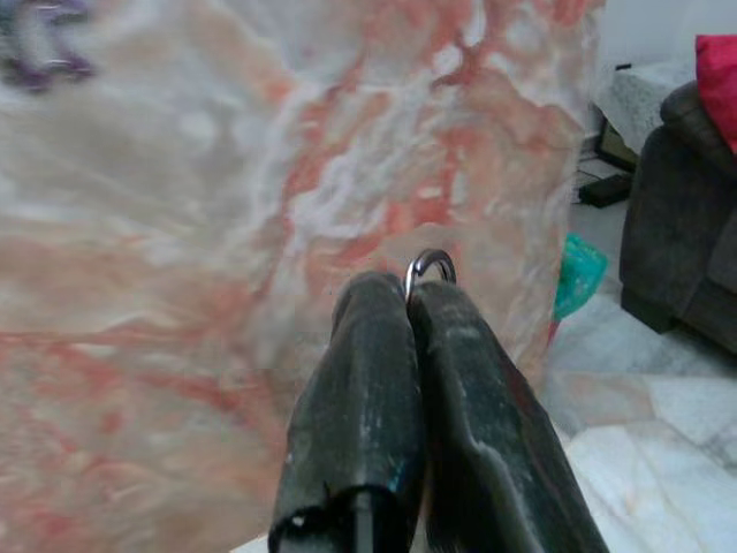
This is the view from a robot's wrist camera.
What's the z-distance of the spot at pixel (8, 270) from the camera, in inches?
about 12.7in

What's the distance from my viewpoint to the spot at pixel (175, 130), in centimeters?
about 32.5cm

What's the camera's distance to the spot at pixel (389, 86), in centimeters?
about 37.6cm

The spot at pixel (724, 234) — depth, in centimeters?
about 88.8cm

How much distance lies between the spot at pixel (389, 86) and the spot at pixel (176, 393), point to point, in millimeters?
about 332mm

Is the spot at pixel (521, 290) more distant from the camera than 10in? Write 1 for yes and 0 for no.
1

